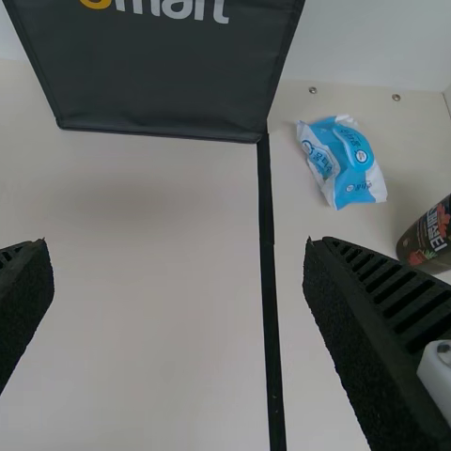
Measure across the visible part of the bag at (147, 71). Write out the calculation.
Physical size ≈ 29.1 cm
Endpoints: (36, 71), (280, 71)
Apparent size = 280 - 36 = 244 px
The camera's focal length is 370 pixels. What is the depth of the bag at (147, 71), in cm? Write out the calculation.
Distance = focal length * physical size / apparent size = 370 * 29.1 / 244 = 44.1 cm
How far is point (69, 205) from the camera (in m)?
0.475
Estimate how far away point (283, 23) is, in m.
0.376
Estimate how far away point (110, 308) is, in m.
0.423
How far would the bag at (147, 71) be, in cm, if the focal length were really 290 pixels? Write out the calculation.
Distance = focal length * physical size / apparent size = 290 * 29.1 / 244 = 34.6 cm
